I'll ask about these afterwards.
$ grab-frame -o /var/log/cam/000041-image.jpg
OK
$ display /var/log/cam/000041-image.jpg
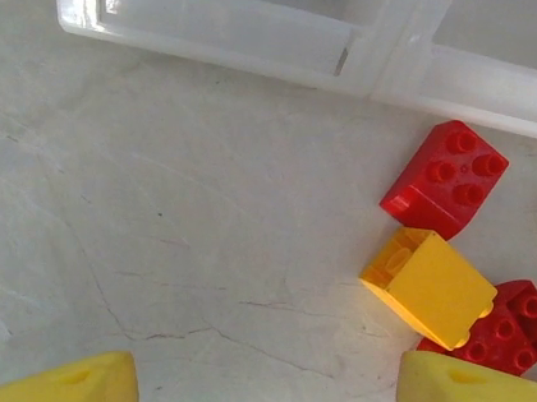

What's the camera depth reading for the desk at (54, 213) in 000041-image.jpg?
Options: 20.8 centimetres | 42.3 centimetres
20.8 centimetres
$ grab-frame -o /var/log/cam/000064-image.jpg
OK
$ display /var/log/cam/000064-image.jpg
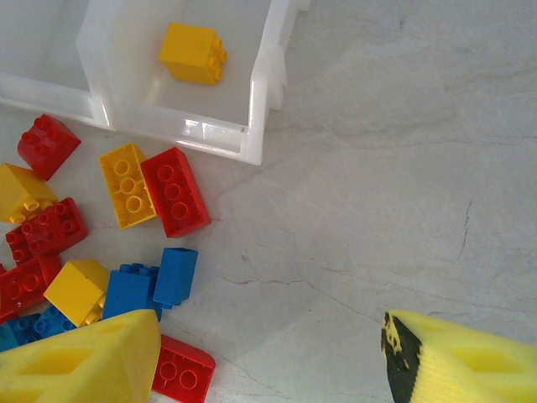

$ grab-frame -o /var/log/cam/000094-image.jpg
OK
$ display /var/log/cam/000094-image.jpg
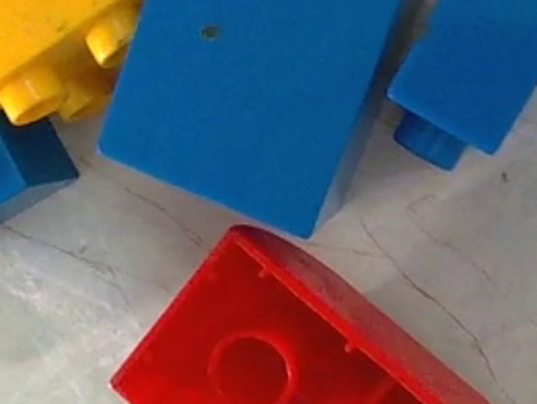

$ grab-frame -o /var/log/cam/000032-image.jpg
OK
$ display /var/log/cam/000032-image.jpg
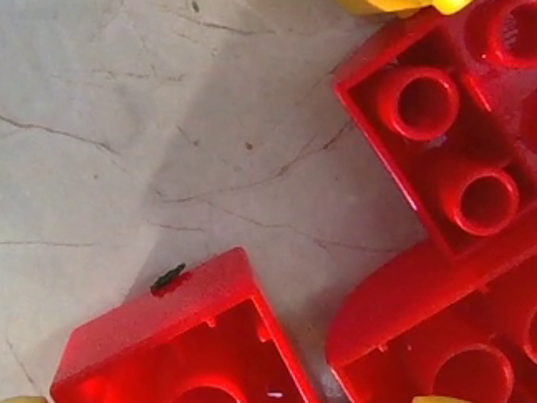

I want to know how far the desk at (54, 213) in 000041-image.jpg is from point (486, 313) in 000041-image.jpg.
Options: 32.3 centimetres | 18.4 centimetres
18.4 centimetres
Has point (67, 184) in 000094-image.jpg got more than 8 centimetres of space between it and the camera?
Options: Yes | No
Yes
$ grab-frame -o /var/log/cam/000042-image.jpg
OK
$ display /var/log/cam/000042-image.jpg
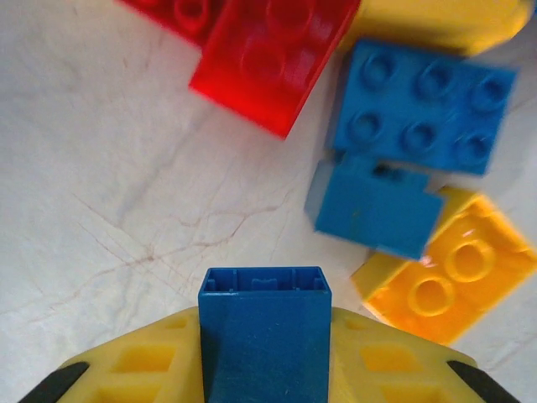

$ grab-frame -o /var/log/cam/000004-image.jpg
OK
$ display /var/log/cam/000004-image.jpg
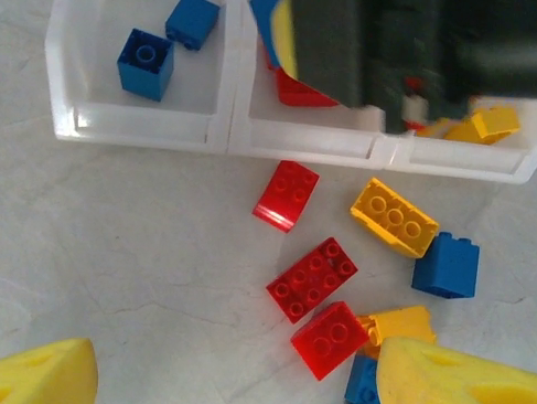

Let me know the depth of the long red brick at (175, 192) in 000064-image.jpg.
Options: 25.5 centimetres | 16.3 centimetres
25.5 centimetres
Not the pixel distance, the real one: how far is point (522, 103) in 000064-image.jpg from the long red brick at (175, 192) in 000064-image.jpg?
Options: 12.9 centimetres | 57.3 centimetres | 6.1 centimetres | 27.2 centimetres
27.2 centimetres
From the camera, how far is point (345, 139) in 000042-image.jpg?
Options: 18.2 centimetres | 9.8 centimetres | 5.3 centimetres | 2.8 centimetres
9.8 centimetres
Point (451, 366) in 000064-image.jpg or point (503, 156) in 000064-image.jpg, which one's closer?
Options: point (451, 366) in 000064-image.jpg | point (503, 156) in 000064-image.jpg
point (451, 366) in 000064-image.jpg
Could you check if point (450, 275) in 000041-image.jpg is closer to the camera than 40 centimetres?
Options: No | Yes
Yes
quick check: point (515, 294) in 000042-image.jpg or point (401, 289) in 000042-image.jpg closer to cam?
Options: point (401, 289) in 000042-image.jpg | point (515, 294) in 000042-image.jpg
point (401, 289) in 000042-image.jpg
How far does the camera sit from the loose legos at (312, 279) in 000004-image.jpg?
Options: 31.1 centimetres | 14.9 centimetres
31.1 centimetres
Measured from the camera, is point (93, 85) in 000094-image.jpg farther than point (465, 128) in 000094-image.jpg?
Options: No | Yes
Yes
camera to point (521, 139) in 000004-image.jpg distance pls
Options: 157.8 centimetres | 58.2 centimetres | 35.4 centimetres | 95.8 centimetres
35.4 centimetres
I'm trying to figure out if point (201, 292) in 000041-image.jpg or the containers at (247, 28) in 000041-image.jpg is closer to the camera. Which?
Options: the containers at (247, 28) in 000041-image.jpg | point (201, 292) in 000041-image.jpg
the containers at (247, 28) in 000041-image.jpg
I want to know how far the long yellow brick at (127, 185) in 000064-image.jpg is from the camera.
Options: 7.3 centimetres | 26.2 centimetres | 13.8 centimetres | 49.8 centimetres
26.2 centimetres
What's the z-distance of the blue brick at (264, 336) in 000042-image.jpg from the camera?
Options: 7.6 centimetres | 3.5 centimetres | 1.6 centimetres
7.6 centimetres
